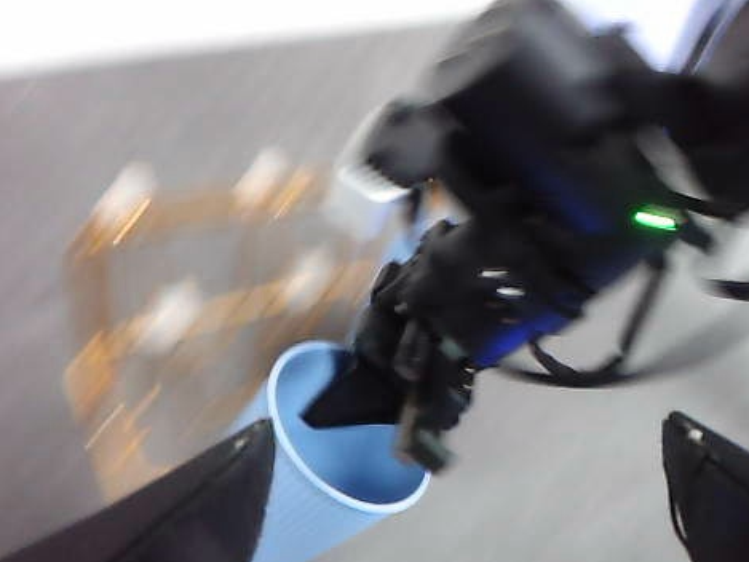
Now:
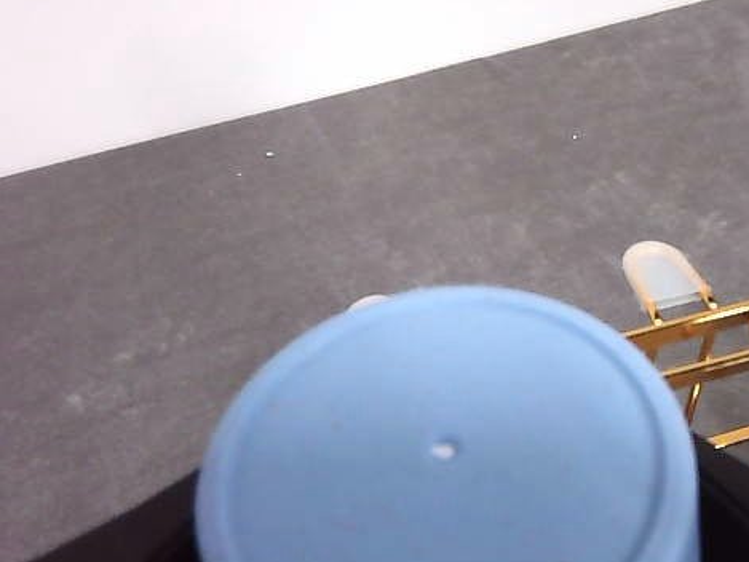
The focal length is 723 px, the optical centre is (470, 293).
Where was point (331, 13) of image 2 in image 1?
[63, 2]
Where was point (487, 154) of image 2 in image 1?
[187, 117]
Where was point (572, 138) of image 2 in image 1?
[249, 112]
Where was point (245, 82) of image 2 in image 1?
out of view
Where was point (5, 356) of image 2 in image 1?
out of view
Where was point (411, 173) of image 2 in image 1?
[128, 125]
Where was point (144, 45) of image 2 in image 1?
out of view
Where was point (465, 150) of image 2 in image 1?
[170, 113]
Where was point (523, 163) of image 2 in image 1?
[212, 126]
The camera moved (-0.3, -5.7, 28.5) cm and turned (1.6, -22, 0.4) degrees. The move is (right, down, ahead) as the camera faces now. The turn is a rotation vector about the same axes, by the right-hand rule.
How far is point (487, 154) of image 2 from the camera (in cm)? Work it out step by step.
Match in image 1: (187, 117)
Lens distortion: small
With the camera's turn undone = (187, 117) rotated by (-1.6, 22, -0.4) degrees = (478, 151)
Parallax in x = 478 − 487 = -9 px, too small to triangulate
Depth ≈ 51.3 cm
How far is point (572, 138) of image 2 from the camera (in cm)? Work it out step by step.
Match in image 1: (249, 112)
Lens distortion: small
With the camera's turn undone = (249, 112) rotated by (-1.6, 22, -0.4) degrees = (533, 141)
Parallax in x = 533 − 572 = -39 px
Pixels from centre = 533 − 470 = 63 px
Depth = (focal length × move right − pixels from centre × move ahead) ÷ parallax = (723 × (-0.3) − 63 × 28.5) ÷ (-39) = (-216.9 − 1795.5) ÷ (-39) = -2012.4 ÷ (-39) = 51.6 cm
